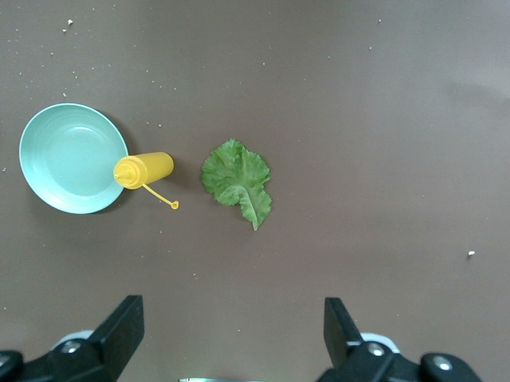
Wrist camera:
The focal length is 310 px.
**Imagine someone sliding the green lettuce leaf at <234, 171> over to the mint-green plate at <72, 146>. Right or left, in the image?**
Left

**To reach the green lettuce leaf at <234, 171>, does the yellow squeeze bottle at <135, 171> need to go left or right, judging by the image?**
Right

**Does the green lettuce leaf at <234, 171> come in wider than 98 millimetres? Yes or no?**
Yes

